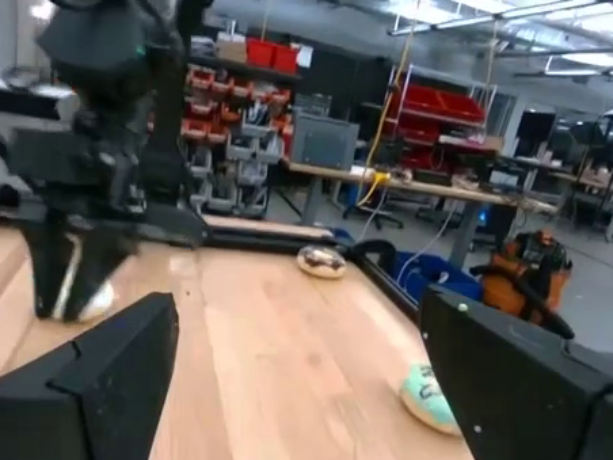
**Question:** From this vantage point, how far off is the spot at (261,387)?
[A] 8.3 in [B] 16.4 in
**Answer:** [B] 16.4 in

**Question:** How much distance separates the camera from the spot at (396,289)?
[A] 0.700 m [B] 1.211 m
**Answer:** [A] 0.700 m

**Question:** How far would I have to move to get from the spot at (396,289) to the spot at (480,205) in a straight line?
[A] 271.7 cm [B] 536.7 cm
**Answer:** [A] 271.7 cm

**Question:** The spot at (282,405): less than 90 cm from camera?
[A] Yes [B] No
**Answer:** [A] Yes

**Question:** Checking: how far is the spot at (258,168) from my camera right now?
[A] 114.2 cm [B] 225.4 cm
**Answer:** [B] 225.4 cm

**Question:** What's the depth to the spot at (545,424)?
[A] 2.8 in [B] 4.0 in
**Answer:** [A] 2.8 in

